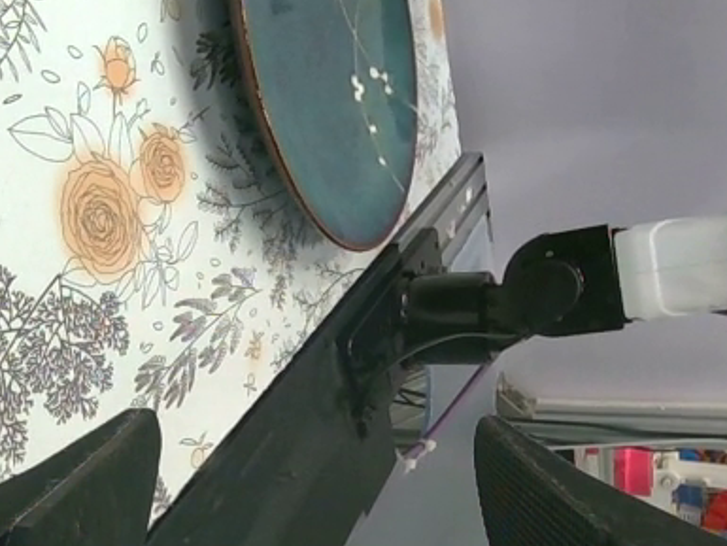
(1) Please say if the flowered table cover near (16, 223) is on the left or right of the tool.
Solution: left
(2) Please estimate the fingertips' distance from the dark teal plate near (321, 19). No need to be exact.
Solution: 31 cm
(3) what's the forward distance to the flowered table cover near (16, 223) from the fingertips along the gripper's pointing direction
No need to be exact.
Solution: 8 cm
